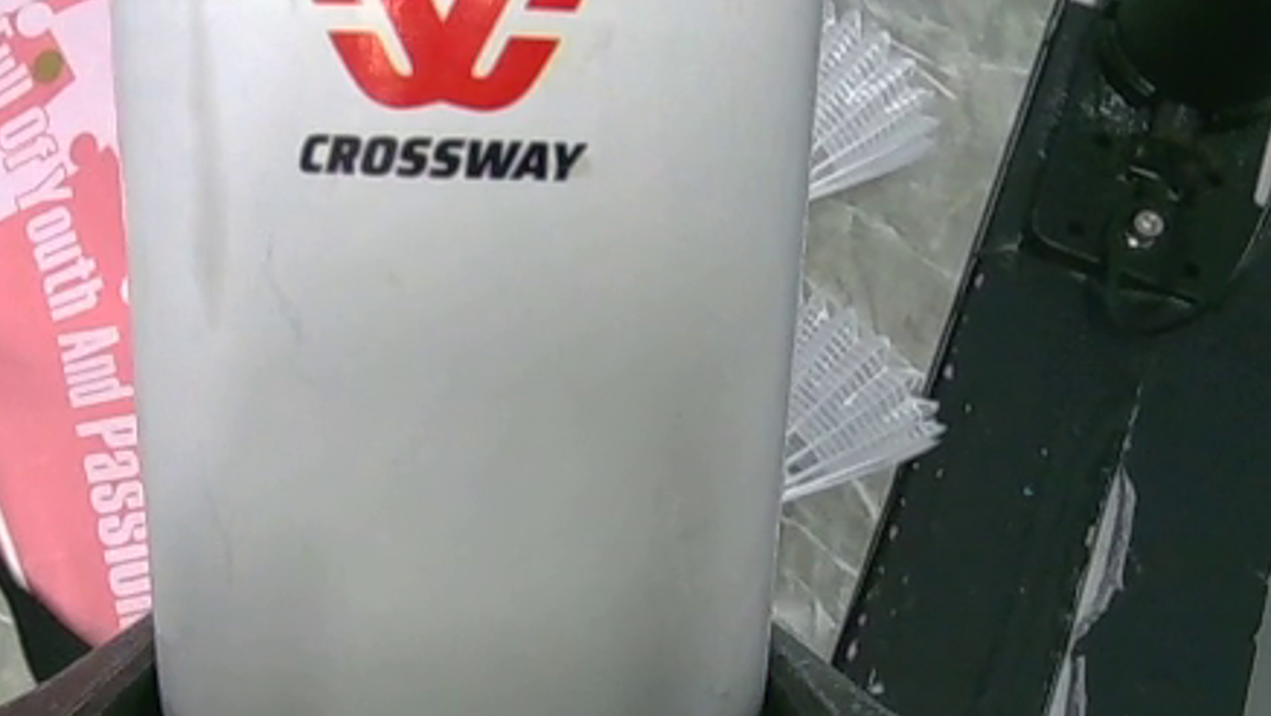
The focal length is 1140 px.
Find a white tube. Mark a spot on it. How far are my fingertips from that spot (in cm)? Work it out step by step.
Where the fingertips would meet: at (480, 637), depth: about 14.9 cm
White tube: at (466, 269), depth: about 8.1 cm
Ahead = object depth - fingertip depth = 8.1 - 14.9 = -6.8 cm
Right of the fingertips: about 0.2 cm
Down from the fingertips: about -3.4 cm
Straight-line distance = sqrt(ahead^2 + right^2 + down^2) = sqrt((-6.8)^2 + 0.2^2 + (-3.4)^2) = 7.6 cm
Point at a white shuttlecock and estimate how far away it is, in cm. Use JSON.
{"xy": [873, 123], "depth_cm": 41.4}
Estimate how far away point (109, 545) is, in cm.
31.9
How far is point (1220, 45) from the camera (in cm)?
37.3
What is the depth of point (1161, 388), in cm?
37.3
